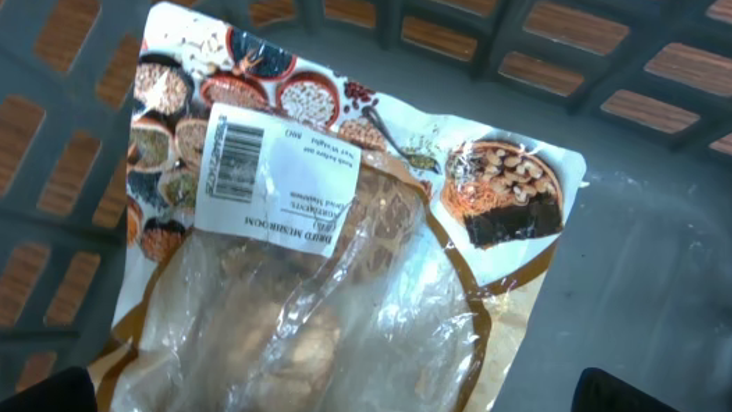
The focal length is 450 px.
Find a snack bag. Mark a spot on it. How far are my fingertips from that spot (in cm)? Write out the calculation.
Where the fingertips would meet: pixel (323, 394), depth ≈ 9.5 cm
Snack bag: pixel (249, 370), depth ≈ 14.2 cm
Forward = object depth - fingertip depth = 14.2 - 9.5 = 4.7 cm
Right of the fingertips ≈ -2.4 cm
Down from the fingertips ≈ 0.9 cm
Total distance = √(forward² + right² + down²) = √(4.7² + (-2.4)² + 0.9²) = 5.4 cm
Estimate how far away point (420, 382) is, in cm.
14.8
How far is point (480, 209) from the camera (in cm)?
15.1
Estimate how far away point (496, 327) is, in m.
0.150
